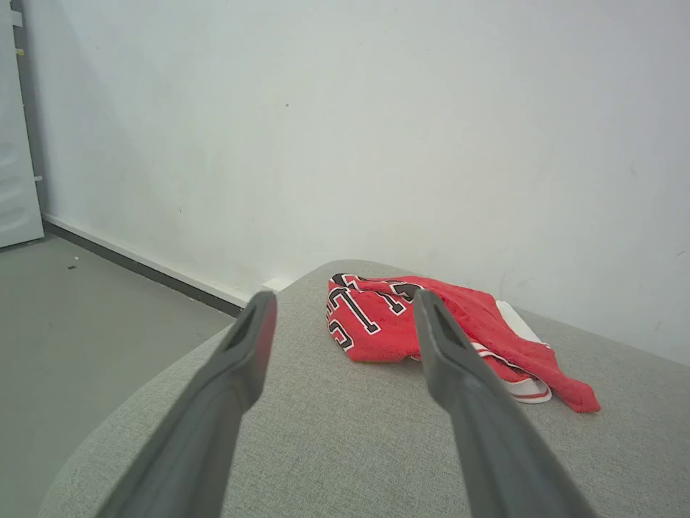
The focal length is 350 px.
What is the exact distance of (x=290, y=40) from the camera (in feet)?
2.320

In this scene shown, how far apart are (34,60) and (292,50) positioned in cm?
97.9

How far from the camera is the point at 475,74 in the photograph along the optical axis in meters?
0.587

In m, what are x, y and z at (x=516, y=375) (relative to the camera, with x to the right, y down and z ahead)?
(0.152, 0.104, 0.314)

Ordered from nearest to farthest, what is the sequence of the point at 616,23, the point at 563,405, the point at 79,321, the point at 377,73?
the point at 563,405 < the point at 616,23 < the point at 377,73 < the point at 79,321

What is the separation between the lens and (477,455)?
0.063 metres

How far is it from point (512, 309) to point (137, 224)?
1092 millimetres

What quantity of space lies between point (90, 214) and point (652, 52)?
1508mm

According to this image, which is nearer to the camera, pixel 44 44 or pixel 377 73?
pixel 377 73

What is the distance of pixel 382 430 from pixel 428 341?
8.87 inches

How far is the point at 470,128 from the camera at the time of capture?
61.8 cm

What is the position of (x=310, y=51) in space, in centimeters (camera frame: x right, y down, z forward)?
(-6.9, -41.3, 69.8)

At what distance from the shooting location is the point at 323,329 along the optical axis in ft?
1.298

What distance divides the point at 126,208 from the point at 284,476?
1.122 m

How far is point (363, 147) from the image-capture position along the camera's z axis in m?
0.715

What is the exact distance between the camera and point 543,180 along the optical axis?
23.37 inches

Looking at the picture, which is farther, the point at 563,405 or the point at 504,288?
the point at 504,288

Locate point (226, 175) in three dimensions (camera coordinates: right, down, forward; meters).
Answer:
(-0.296, -0.207, 0.895)

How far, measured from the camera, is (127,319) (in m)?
1.018

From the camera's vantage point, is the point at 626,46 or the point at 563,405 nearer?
the point at 563,405

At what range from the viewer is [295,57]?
71.5 centimetres

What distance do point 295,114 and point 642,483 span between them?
767 millimetres

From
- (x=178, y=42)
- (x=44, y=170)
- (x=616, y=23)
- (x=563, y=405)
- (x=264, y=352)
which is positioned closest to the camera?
(x=264, y=352)
